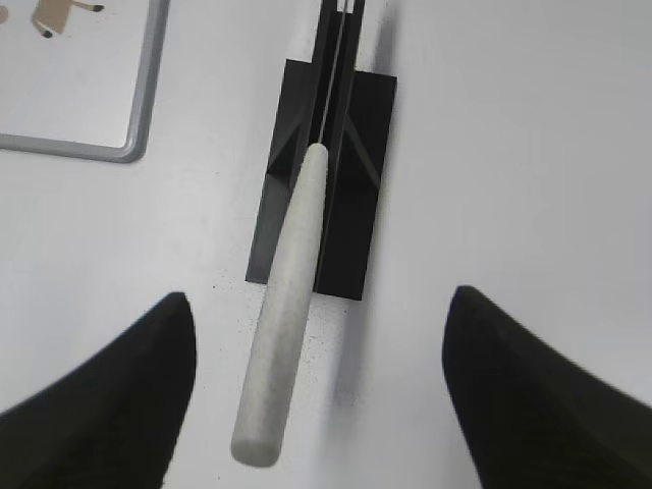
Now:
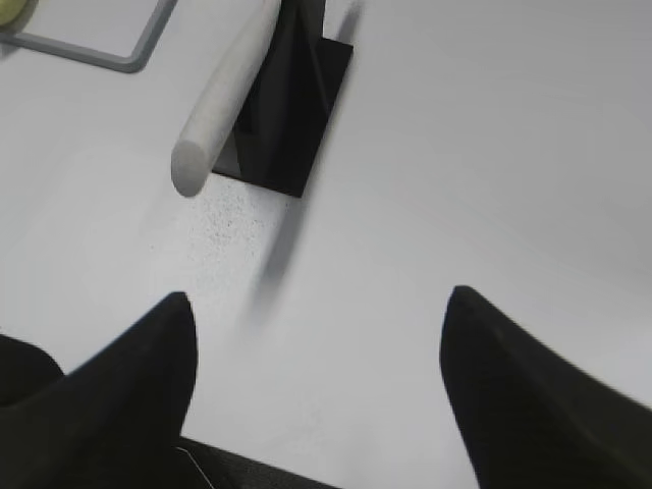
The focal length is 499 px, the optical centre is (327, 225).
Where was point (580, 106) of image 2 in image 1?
out of view
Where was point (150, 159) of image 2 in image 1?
[177, 276]
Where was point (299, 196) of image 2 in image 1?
[358, 298]
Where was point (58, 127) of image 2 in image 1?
[62, 251]
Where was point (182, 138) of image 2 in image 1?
[239, 434]
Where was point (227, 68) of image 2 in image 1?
[278, 309]
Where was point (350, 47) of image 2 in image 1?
[393, 78]
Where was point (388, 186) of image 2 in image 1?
[463, 268]
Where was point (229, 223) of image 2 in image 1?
hidden
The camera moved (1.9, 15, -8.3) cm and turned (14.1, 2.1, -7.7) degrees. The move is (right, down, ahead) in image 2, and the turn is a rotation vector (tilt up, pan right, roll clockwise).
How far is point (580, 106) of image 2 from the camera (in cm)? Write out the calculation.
Same point in image 1: out of view, so can't triangulate
Estimated depth: about 43.7 cm
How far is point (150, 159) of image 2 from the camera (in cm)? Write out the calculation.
Same point in image 1: (177, 276)
Lens distortion: small
With the camera's turn undone = (177, 276) rotated by (-14.1, -2.1, 7.7) degrees = (134, 383)
Shift in y = 383 - 159 = 224 px
Pixels from centre = 383 - 225 = 158 px
Depth = (focal length * move down - pixels from centre * move ahead) / shift = (499 * 15 - 158 * (-8.3)) / 224 = (7485 - (-1311.4)) / 224 = 8796.4 / 224 = 39.3 cm
